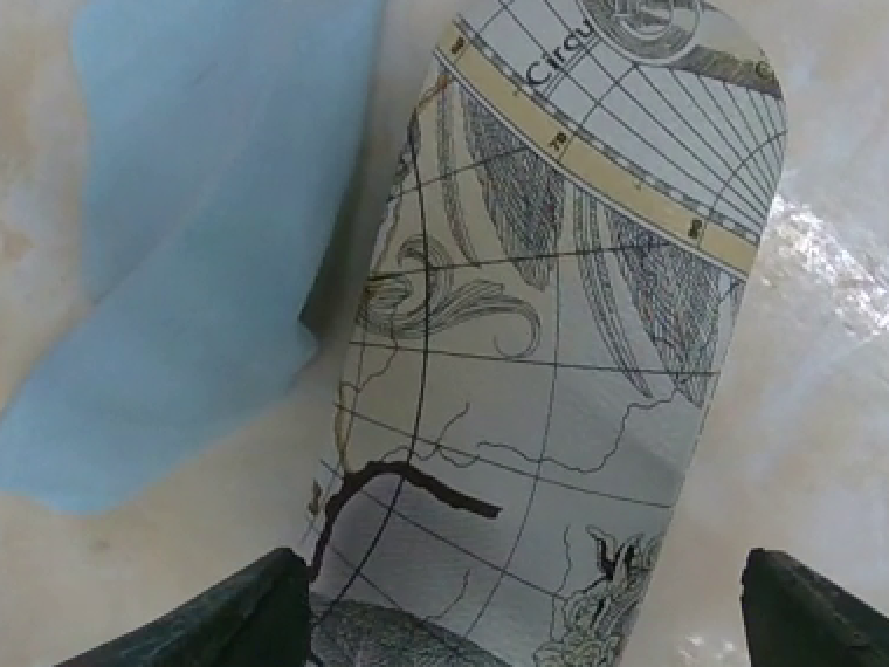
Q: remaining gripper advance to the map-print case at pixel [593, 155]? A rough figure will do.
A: Estimated 4 cm.
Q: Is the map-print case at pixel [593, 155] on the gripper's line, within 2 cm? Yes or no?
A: No.
